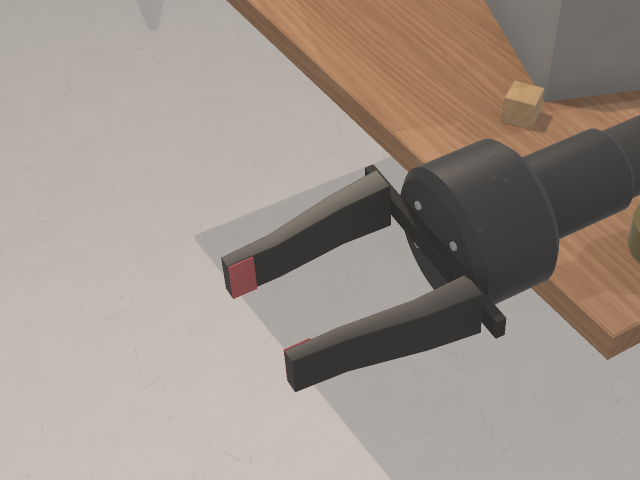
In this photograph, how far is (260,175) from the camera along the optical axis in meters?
2.09

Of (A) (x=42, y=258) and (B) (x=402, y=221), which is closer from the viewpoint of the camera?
(B) (x=402, y=221)

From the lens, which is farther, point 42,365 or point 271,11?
point 42,365

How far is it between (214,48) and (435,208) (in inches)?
70.63

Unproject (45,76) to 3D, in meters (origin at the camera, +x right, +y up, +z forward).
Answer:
(-0.509, 0.303, 2.290)

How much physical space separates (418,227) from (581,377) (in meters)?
1.20

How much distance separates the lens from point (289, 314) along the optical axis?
1856 millimetres

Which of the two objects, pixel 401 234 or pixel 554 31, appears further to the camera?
pixel 401 234

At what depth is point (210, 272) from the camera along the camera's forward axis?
1.92 meters

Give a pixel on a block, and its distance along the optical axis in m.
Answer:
[522, 105], 1.164 m

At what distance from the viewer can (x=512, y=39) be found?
1276 mm

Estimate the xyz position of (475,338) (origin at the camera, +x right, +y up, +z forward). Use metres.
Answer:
(0.230, -0.146, 1.827)

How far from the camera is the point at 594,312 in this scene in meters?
1.00

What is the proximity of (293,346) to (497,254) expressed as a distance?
0.11 meters

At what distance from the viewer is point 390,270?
6.329 feet

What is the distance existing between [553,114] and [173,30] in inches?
52.94

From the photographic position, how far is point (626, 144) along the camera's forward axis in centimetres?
65.9

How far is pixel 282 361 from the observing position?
1788 mm
